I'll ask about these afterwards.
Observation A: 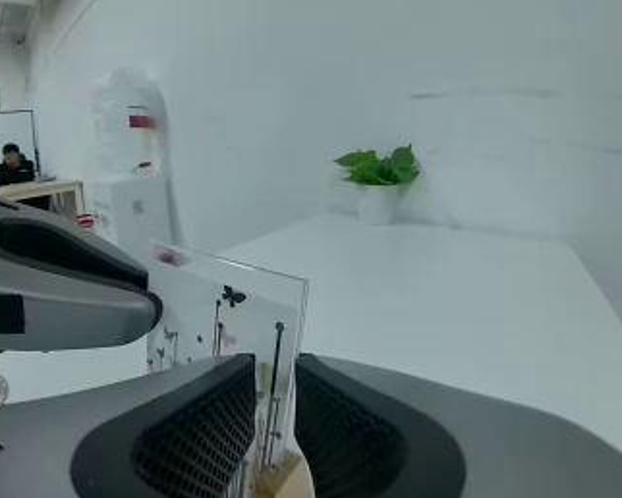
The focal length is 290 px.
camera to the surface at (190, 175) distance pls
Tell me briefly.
The depth is 111.6 cm.
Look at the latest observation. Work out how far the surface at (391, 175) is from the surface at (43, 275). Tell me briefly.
Approximately 63.9 cm.
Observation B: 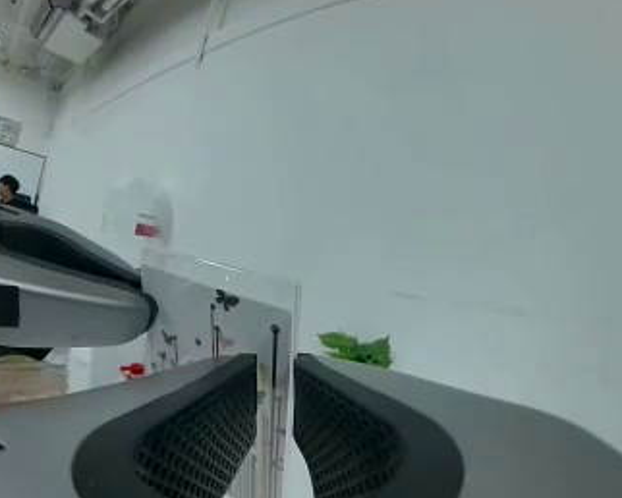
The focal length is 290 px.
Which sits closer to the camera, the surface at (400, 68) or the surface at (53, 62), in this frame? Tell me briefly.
The surface at (400, 68) is closer to the camera.
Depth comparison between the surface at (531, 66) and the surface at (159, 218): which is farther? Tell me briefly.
It would be the surface at (159, 218).
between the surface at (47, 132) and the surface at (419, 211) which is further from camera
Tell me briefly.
The surface at (47, 132), I'd say.
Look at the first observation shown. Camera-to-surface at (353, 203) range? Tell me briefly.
Depth: 76.6 cm.
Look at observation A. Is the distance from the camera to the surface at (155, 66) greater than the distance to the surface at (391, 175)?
yes
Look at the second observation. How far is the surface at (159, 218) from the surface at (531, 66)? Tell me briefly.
Around 152.5 cm, point to point.
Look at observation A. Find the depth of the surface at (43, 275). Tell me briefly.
Looks like 10.3 cm.
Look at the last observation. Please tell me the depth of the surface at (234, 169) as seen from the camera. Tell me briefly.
110.3 cm.
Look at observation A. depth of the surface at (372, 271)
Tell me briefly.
The camera is 47.3 cm from the surface at (372, 271).
